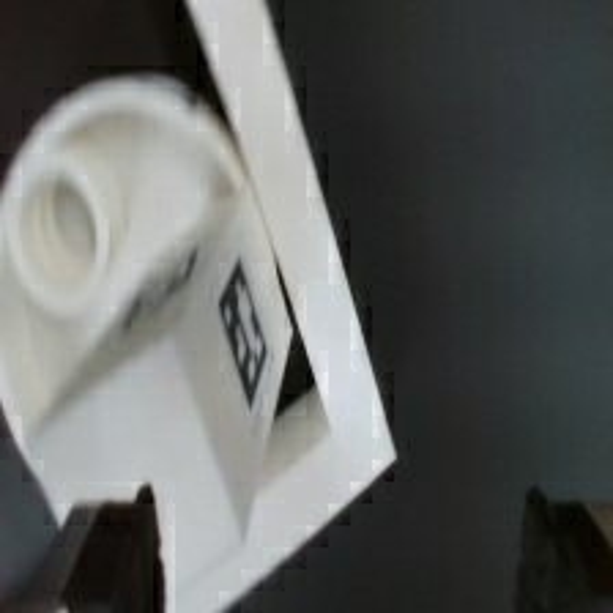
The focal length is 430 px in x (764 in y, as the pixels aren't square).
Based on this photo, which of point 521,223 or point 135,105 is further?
point 521,223

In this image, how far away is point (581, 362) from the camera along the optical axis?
0.675 ft

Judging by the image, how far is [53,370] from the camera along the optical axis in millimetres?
168

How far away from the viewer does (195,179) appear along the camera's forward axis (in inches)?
6.40

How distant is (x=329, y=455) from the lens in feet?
0.55

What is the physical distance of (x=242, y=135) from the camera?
0.14 meters

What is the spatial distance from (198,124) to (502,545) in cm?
18.6

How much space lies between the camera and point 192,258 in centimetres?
12.1

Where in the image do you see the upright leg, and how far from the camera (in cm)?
[242, 335], 12.1 cm

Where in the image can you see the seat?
(83,206)

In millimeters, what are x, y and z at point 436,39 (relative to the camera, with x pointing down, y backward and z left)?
(-59, -172, -50)

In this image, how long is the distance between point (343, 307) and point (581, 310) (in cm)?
12.1

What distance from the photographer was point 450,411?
204 mm

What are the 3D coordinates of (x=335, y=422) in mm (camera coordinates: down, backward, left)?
(26, -166, -9)

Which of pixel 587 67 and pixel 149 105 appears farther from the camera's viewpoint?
pixel 587 67

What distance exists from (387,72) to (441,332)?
7.0cm

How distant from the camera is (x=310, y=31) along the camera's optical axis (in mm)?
168

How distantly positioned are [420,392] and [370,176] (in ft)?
0.20

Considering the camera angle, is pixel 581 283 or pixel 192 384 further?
pixel 581 283
